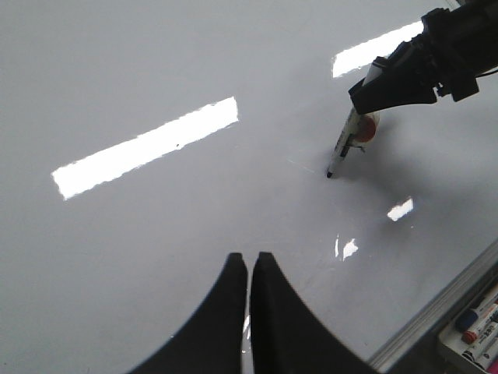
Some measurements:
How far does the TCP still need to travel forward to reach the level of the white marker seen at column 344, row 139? I'd say 0.291 m.
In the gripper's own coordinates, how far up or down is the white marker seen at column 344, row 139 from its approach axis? It's 0.038 m down in the gripper's frame.
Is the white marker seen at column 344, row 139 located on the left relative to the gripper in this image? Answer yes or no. no
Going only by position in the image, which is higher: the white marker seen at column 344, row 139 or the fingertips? The white marker seen at column 344, row 139 is higher in the image.
